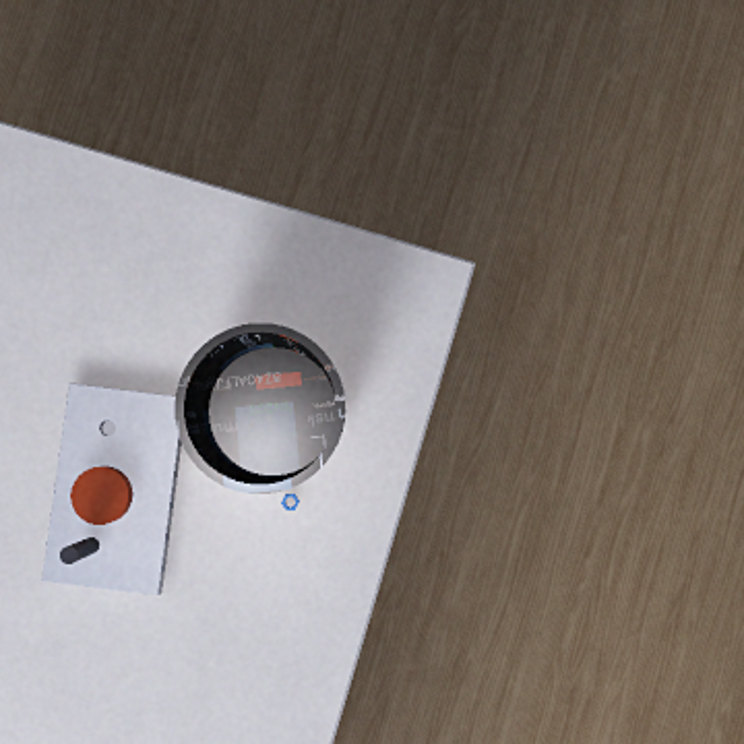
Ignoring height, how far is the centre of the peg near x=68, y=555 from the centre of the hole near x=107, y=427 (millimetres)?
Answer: 71
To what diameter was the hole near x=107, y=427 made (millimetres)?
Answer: 10
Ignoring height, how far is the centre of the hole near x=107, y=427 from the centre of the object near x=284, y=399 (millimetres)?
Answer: 100
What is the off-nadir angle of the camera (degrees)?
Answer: 4
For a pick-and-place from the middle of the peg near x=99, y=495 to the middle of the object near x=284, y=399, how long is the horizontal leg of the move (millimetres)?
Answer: 113
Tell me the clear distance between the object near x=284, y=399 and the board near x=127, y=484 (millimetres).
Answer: 10
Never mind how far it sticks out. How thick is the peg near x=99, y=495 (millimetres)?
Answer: 34
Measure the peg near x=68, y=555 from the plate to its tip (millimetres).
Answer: 47
